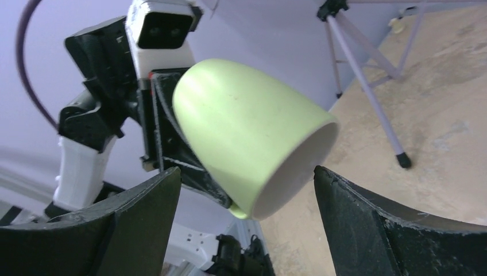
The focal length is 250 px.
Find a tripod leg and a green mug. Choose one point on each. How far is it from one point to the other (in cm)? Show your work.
Tripod leg: at (403, 159), depth ≈ 42.7 cm
Green mug: at (261, 133), depth ≈ 13.4 cm
Offset in the image plane ≈ 26.4 cm
Depth offset = 42.7 - 13.4 = 29.3 cm
Straight-line distance = sqrt(offset in the image plane^2 + depth offset^2) = sqrt(26.4^2 + 29.3^2) = 39.4 cm
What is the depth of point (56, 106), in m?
0.65
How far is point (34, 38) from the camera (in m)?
0.59
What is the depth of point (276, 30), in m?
0.69
